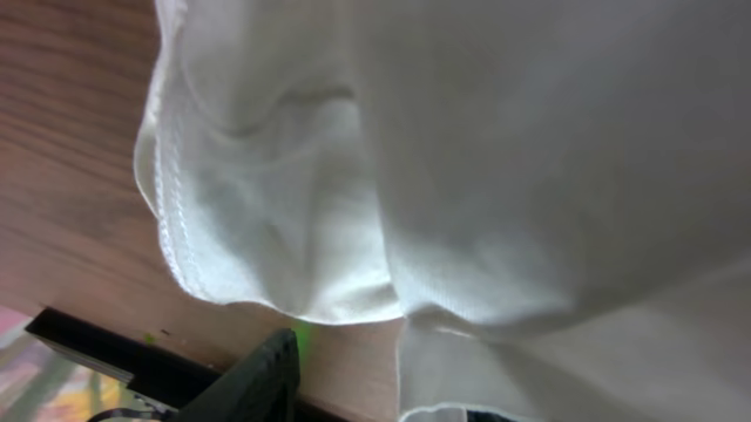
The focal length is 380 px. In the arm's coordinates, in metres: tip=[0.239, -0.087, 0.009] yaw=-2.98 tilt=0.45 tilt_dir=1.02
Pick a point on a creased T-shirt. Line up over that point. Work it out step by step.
Creased T-shirt: pixel (458, 164)
Going straight down, the gripper lands at: (399, 275)
Error right in the picture ~ 0.011 m
Error up in the picture ~ 0.055 m
Picture right, in the arm's axes = (cos(yaw), sin(yaw)) = (cos(-2.98), sin(-2.98)) = (-0.987, -0.161)
Picture up, in the arm's axes = (-sin(yaw), cos(yaw)) = (0.161, -0.987)
Move = error right * picture right + error up * picture up = 0.011 * (-0.987, -0.161) + 0.055 * (0.161, -0.987) = (-0.002, -0.056) m
Goal = tip + move = (0.239, -0.087) + (-0.002, -0.056) = (0.237, -0.143) m
Distance to move = sqrt((-0.002)**2 + (-0.056)**2) = 0.056 m
Lined up to begin with (within 0.02 m)? 0.056 >= 0.02, so no
